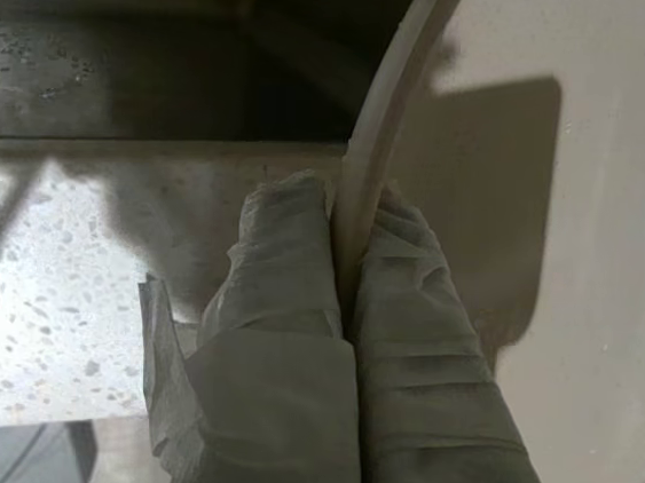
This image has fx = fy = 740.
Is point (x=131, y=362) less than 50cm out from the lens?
Yes
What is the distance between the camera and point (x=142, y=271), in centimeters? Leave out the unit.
23.6
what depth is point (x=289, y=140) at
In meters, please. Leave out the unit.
0.252
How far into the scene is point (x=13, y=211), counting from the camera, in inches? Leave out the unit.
8.5
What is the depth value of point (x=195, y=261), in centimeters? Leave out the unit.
24.2
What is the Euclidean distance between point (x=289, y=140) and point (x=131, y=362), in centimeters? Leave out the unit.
9.3
